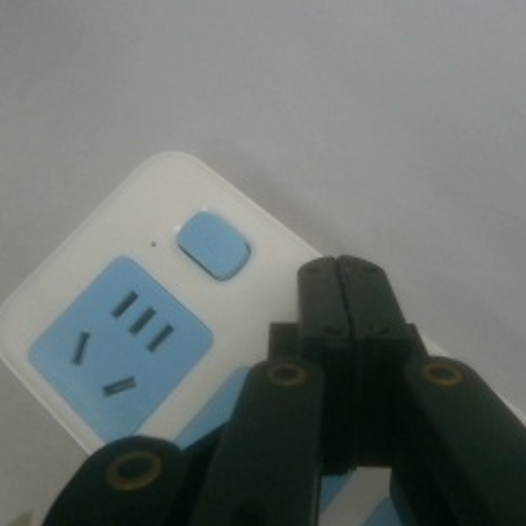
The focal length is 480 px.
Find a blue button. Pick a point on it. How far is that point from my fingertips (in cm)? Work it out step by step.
Where the fingertips would meet: pixel (331, 291), depth ≈ 11.2 cm
Blue button: pixel (214, 243), depth ≈ 11.8 cm
Ahead = object depth − fingertip depth = 11.8 − 11.2 = 0.6 cm
Right of the fingertips ≈ -2.8 cm
Down from the fingertips ≈ -1.2 cm
Straight-line distance = √(ahead² + right² + down²) = √(0.6² + (-2.8)² + (-1.2)²) = 3.1 cm
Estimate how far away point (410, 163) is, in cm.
15.4
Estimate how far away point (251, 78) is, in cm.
16.8
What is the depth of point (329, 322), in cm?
8.2
